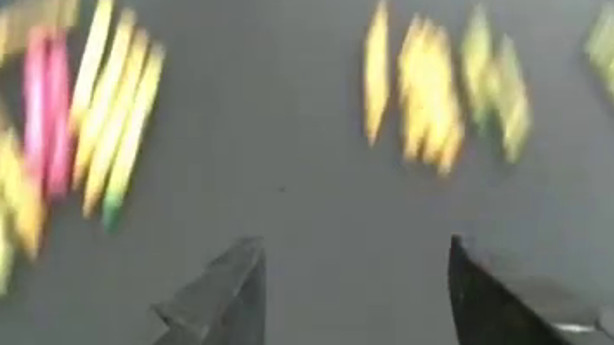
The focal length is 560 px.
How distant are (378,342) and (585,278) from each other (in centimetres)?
13.5

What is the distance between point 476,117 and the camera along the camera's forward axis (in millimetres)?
366

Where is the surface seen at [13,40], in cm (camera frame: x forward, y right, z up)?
(29.6, -15.5, 7.0)

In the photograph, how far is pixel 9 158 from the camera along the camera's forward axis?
0.837 ft

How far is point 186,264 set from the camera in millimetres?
254

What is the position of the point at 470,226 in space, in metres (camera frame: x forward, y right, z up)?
(0.311, 0.091, -0.030)

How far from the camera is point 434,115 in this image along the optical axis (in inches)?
13.62

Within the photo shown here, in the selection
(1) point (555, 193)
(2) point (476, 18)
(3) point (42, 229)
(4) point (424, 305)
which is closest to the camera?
(3) point (42, 229)

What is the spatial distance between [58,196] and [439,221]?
0.194 m

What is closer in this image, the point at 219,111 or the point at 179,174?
the point at 179,174

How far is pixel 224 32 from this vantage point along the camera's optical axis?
13.77 inches

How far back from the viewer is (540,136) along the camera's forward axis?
37.2 centimetres

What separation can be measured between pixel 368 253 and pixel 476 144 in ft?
0.382

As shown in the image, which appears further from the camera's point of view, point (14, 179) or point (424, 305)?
point (424, 305)

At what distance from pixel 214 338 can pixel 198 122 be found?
241 millimetres

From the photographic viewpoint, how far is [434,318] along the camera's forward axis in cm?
27.2

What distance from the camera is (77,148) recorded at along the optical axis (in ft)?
0.882

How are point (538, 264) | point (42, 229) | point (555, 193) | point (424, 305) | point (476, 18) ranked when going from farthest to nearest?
1. point (476, 18)
2. point (555, 193)
3. point (538, 264)
4. point (424, 305)
5. point (42, 229)

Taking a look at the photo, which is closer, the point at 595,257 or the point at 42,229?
the point at 42,229

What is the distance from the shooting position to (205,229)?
0.875 ft

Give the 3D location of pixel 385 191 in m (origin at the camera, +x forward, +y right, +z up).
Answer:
(0.309, 0.043, -0.010)

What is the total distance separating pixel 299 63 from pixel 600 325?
0.298 metres

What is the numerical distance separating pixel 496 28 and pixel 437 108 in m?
0.128
